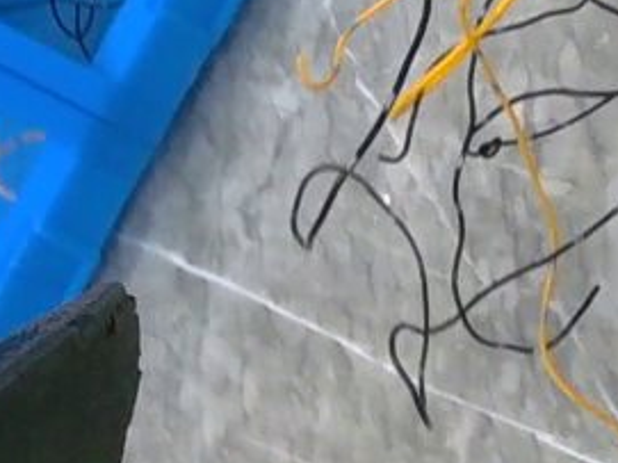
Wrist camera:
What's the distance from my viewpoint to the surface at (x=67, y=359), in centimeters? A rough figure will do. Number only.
12

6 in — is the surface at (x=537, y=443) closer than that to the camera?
No.

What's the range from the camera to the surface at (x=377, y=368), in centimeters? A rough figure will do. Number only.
32

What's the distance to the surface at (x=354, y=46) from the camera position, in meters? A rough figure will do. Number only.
0.35

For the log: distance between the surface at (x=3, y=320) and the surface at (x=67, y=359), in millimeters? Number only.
219

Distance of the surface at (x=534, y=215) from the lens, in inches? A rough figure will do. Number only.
12

